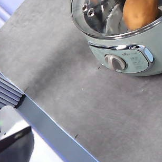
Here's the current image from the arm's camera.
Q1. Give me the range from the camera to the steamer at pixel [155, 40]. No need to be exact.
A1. It's roughly 14 inches from the lens.

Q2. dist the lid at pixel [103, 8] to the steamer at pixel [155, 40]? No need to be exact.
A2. About 7 inches, straight-line.

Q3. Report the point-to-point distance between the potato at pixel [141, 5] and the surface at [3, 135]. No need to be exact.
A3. That's roughly 16 inches.

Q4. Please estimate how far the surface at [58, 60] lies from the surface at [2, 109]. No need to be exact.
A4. roughly 7 inches

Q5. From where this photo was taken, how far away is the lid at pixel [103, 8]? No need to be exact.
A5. Depth: 19 inches.

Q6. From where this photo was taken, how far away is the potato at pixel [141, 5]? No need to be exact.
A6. 16 inches or so.

